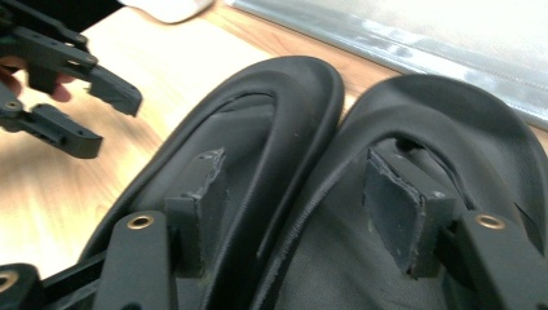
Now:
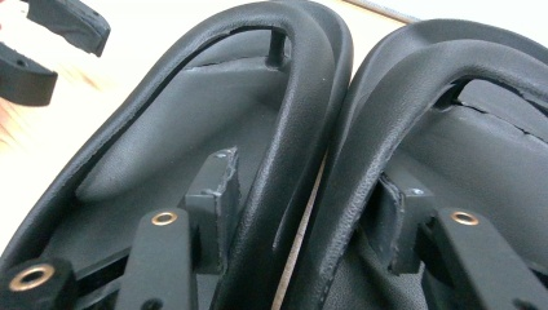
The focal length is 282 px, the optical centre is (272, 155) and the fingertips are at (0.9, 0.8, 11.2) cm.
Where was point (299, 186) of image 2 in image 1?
[283, 205]
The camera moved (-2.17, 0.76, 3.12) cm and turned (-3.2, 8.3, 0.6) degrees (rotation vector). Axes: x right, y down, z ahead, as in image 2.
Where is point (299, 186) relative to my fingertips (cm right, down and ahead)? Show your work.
Match in image 1: (283, 205)
Lens distortion: small
With the camera's turn undone = (283, 205) rotated by (3.2, -8.3, -0.6) degrees = (243, 189)
Shift in x = 243 − 299 = -56 px
Pixels from centre = 243 − 272 = -29 px
Depth = (focal length × move right − pixels from centre × move ahead) ÷ shift = (282 × (-2.17) − (-29) × 3.12) ÷ (-56) = (-611.94 − (-90.48)) ÷ (-56) = -521.46 ÷ (-56) = 9.3 cm
Right of the camera = (x − centre x) × depth ÷ focal length = (299 − 272) × 9.3 ÷ 282 = 0.9 cm
Down from the camera = (y − centre y) × depth ÷ focal length = (186 − 155) × 9.3 ÷ 282 = 1.0 cm
Offset = (right, down, depth) − fingertips = (0.9, 1.0, 9.3) − (0.9, 0.8, 11.2) = (0.0, 0.2, -1.9) cm
Between the fingers? yes
